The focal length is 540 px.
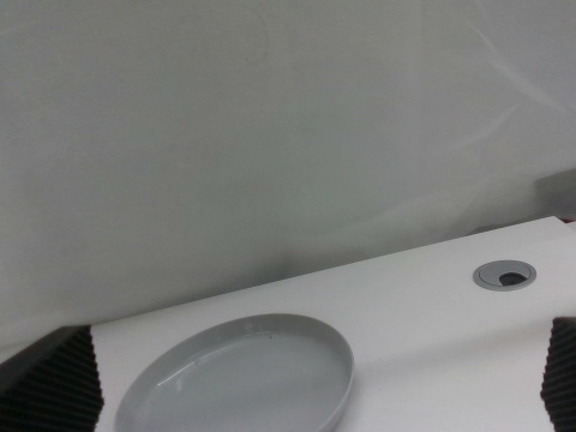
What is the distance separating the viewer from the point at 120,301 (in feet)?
2.054

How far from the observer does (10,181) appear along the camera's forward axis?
57.3 centimetres

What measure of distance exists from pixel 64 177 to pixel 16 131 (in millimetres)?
62

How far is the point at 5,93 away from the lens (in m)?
0.538

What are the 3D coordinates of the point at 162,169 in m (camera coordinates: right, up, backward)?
(-0.132, 0.049, -0.579)

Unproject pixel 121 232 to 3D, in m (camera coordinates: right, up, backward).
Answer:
(-0.181, -0.018, -0.598)

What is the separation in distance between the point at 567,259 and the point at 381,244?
0.200m

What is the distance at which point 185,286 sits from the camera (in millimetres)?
628

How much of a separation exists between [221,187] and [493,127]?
319 mm

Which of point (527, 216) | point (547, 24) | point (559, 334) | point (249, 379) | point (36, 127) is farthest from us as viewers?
point (527, 216)

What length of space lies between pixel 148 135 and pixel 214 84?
8.6 centimetres

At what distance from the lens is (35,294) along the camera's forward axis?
61.7cm

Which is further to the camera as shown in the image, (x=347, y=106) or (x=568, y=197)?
(x=568, y=197)

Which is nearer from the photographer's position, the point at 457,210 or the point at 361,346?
the point at 361,346

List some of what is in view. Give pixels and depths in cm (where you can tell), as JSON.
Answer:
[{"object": "round cable grommet", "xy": [507, 275]}, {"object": "grey bowl", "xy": [238, 378], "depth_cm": 45.7}]

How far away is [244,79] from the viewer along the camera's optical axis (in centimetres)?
55.6

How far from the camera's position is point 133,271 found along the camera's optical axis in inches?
24.23

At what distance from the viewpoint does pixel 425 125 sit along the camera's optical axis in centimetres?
60.4
